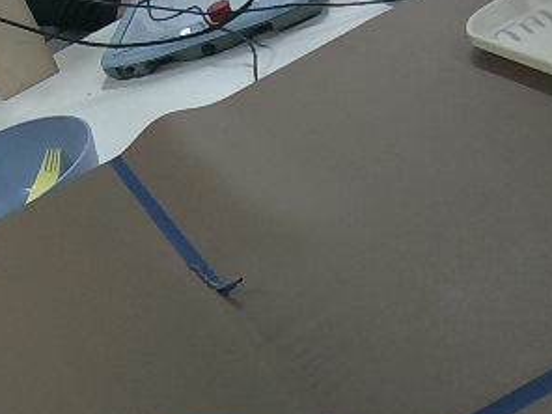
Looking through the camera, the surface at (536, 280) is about 41.3 centimetres away.
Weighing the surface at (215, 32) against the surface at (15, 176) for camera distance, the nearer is the surface at (15, 176).
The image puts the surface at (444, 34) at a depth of 65.7 centimetres.
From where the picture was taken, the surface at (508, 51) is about 58.2 centimetres away.
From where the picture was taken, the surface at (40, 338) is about 49.9 centimetres away.
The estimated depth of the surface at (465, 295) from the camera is 41.9 centimetres.
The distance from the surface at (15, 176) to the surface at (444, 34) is 41.3 centimetres.
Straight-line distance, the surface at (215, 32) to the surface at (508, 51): 52.4 centimetres.
